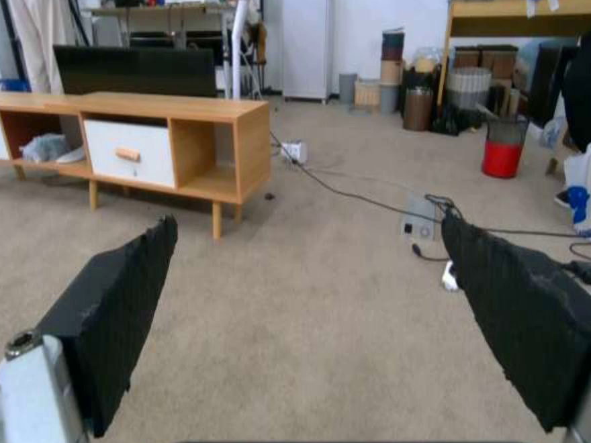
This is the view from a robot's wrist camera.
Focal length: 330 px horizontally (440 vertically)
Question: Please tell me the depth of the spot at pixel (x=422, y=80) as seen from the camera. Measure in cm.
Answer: 302cm

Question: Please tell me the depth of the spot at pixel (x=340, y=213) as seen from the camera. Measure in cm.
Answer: 158cm

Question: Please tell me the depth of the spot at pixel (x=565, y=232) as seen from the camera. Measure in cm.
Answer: 145cm

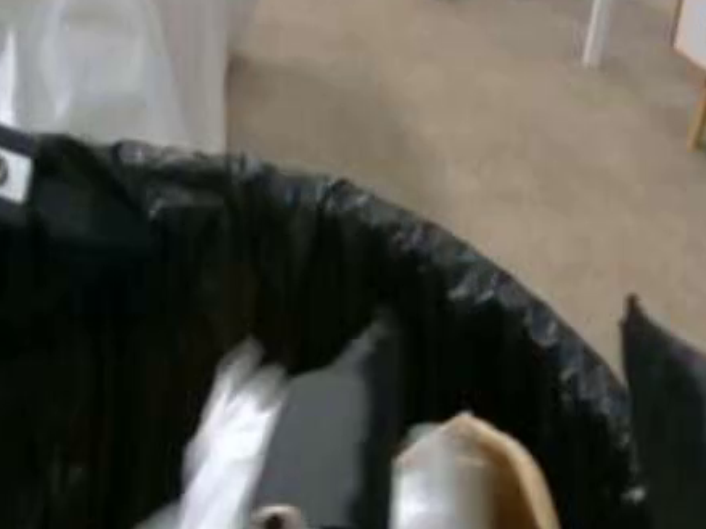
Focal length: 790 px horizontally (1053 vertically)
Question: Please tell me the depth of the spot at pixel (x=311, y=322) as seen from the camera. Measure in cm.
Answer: 24cm

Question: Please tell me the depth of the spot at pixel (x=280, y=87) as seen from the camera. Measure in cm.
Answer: 211cm

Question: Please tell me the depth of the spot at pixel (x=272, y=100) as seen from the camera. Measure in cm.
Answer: 201cm

